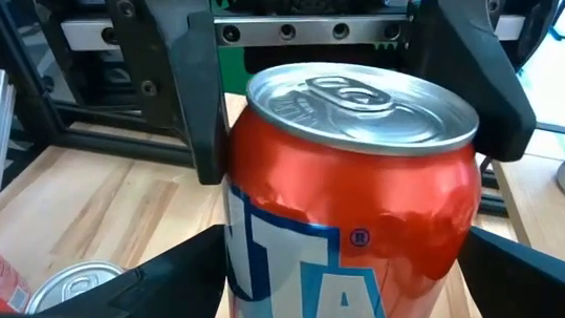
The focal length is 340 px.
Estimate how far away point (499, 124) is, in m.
0.075
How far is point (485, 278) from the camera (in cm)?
9.2
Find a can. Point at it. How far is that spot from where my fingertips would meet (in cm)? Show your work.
Where the fingertips would meet: pixel (353, 242), depth ≈ 10.9 cm
Can: pixel (353, 182), depth ≈ 6.5 cm
Forward = object depth - fingertip depth = 6.5 - 10.9 = -4.4 cm
Right of the fingertips ≈ -0.4 cm
Down from the fingertips ≈ -1.9 cm
Total distance = √(forward² + right² + down²) = √((-4.4)² + (-0.4)² + (-1.9)²) = 4.8 cm
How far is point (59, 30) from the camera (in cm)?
11.1
